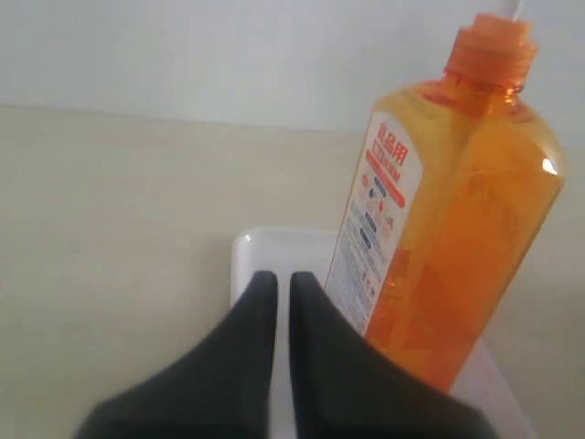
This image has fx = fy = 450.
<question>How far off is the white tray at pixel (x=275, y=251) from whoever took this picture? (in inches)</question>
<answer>approximately 17.1 in</answer>
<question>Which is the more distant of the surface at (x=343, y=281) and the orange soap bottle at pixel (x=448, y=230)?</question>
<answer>the surface at (x=343, y=281)</answer>
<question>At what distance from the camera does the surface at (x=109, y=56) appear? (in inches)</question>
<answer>approximately 24.2 in</answer>
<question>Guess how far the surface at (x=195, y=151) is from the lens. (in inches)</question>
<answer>approximately 23.5 in</answer>
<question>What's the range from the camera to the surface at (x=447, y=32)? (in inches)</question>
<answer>approximately 24.8 in</answer>
